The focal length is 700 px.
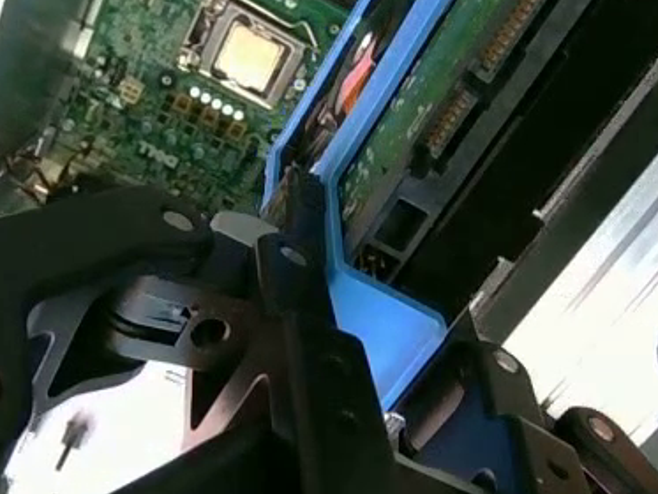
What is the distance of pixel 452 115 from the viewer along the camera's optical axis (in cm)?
12.5

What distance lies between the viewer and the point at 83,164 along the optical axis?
1.468 feet

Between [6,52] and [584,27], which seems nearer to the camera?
[584,27]

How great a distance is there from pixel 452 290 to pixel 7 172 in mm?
333

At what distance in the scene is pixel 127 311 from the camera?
10.0 cm

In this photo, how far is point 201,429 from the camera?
10.1 cm

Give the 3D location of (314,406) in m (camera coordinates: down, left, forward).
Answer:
(0.019, 0.002, 0.081)

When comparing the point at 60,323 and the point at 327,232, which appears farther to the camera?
the point at 327,232

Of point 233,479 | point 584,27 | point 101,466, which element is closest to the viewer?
point 233,479

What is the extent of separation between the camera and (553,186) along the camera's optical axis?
0.426 ft

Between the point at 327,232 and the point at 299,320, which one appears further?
the point at 327,232

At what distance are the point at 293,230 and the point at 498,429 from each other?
0.052 meters

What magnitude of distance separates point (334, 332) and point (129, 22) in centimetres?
36.7

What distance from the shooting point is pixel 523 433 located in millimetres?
100

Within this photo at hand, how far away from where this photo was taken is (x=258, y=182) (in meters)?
0.454

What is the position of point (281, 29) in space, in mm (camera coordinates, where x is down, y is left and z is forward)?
(-126, 28, 413)

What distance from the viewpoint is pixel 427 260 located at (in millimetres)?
135

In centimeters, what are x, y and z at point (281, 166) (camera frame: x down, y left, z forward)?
(-2.5, 1.5, 22.0)

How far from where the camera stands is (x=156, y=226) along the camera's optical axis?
0.103 metres

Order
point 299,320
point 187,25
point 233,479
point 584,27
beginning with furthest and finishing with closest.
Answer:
point 187,25 → point 584,27 → point 299,320 → point 233,479

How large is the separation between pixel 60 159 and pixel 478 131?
0.371 meters

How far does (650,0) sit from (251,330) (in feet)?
0.273
